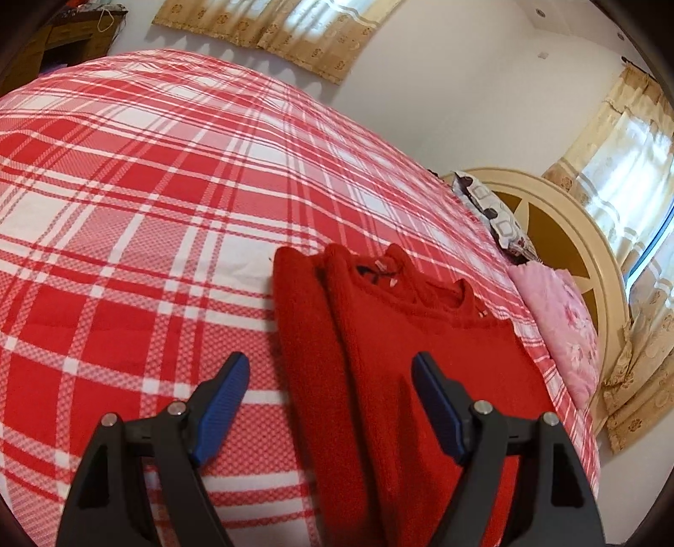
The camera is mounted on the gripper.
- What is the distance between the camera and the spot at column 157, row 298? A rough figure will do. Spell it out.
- ten centimetres
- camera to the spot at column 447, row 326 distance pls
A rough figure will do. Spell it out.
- twenty-three centimetres
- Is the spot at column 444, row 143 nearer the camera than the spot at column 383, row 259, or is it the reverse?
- the spot at column 383, row 259
